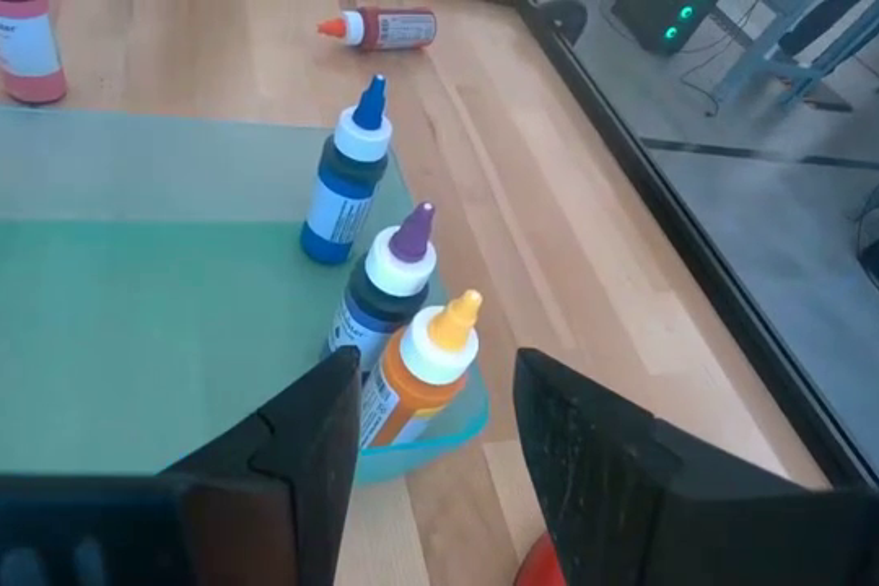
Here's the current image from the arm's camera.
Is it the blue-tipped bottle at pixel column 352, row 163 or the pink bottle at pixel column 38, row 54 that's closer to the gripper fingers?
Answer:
the blue-tipped bottle
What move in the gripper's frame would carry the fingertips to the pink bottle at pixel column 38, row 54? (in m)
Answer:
left by 0.218 m, up by 0.078 m and forward by 0.246 m
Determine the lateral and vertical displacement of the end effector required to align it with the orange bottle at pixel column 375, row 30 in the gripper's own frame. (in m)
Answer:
left by 0.021 m and up by 0.108 m
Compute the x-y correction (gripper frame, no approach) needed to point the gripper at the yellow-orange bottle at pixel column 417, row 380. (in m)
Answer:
right by 0.001 m and down by 0.047 m
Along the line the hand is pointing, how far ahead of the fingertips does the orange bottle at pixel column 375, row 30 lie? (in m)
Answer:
approximately 0.421 m
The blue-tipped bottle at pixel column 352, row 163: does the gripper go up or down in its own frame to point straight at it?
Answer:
up
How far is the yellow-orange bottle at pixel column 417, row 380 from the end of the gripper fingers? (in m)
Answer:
approximately 0.095 m
